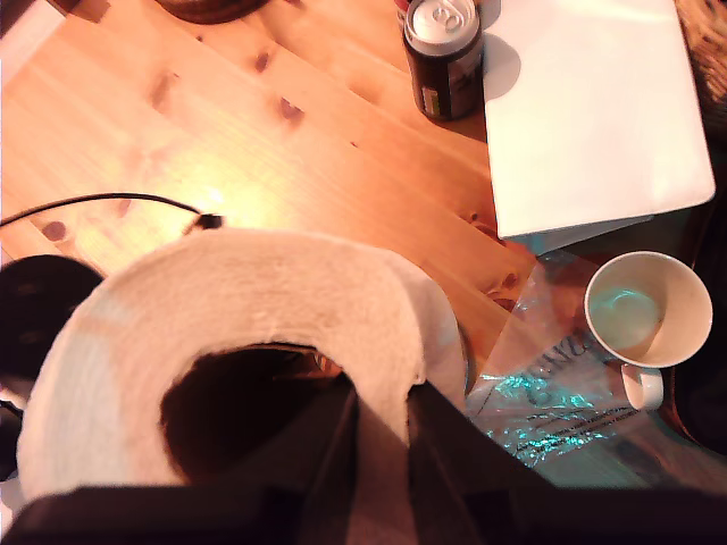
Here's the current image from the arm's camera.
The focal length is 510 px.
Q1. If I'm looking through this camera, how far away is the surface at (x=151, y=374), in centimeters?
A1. 11 cm

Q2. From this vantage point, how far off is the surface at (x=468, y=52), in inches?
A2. 16 in

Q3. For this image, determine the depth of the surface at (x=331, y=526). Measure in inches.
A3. 4 in

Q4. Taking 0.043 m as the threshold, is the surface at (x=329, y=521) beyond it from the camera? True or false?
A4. true

